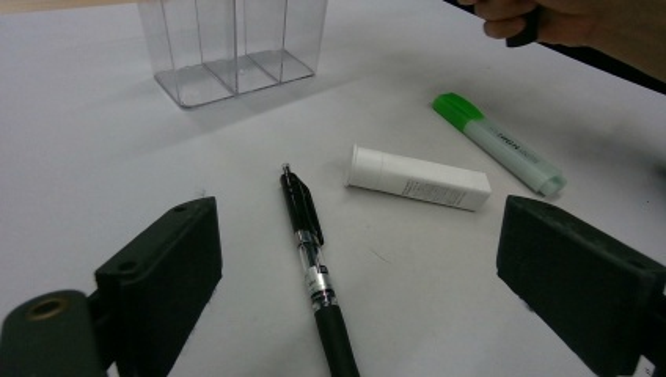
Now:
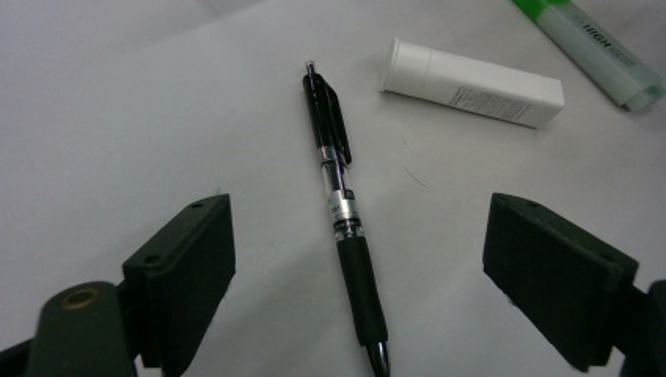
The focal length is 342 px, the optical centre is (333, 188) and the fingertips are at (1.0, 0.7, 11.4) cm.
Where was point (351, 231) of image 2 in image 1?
[327, 301]
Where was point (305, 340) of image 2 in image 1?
out of view
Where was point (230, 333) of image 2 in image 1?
out of view
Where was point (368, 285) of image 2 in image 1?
[345, 350]
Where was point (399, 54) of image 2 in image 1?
[358, 156]
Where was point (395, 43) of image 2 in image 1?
[354, 148]
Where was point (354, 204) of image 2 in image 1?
[328, 278]
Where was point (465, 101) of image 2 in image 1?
[414, 191]
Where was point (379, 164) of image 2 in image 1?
[348, 245]
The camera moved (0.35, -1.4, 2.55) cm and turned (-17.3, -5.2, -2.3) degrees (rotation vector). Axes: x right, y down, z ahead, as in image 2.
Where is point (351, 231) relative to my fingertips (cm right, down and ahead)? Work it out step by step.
Match in image 1: (327, 301)
Lens distortion: small
With the camera's turn undone = (327, 301) rotated by (17.3, 5.2, 2.3) degrees = (356, 194)
Shift in y = 194 − 231 = -37 px
Pixels from centre = 194 − 188 = 6 px
Depth = (focal length × move down − pixels from centre × move ahead) ÷ shift = (342 × (-1.4) − 6 × 2.55) ÷ (-37) = (-478.8 − 15.3) ÷ (-37) = -494.1 ÷ (-37) = 13.4 cm
Right of the camera = (x − centre x) × depth ÷ focal length = (351 − 333) × 13.4 ÷ 342 = 0.7 cm
Down from the camera = (y − centre y) × depth ÷ focal length = (231 − 188) × 13.4 ÷ 342 = 1.7 cm
From the fingertips = (right, down, depth) − fingertips = (0.7, 1.7, 13.4) − (1.0, 0.7, 11.4) = (-0.3, 1.0, 2.0) cm
Between the fingers? no
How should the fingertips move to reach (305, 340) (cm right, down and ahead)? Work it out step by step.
Match in image 1: out of view, so can't triangulate
Estimated depth ≈ 12.5 cm
Right of the camera = (x − centre x) × depth ÷ focal length = (305 − 333) × 12.5 ÷ 342 = -1.0 cm
Down from the camera = (y − centre y) × depth ÷ focal length = (340 − 188) × 12.5 ÷ 342 = 5.6 cm
From the fingertips = (right, down, depth) − fingertips = (-1.0, 5.6, 12.5) − (1.0, 0.7, 11.4) = (-2.0, 4.9, 1.1) cm
Between the fingers? no
